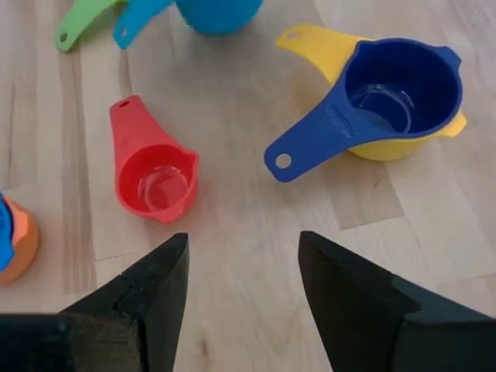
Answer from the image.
Swinging the camera to the left, is the red cup at pixel (157, 166) lost from view later or earlier than the middle of the current shot?
A) later B) earlier
Answer: A
Which side of the frame should the arm head for if it wants to avoid the red cup at pixel (157, 166): left or right?
A) right B) left
Answer: A
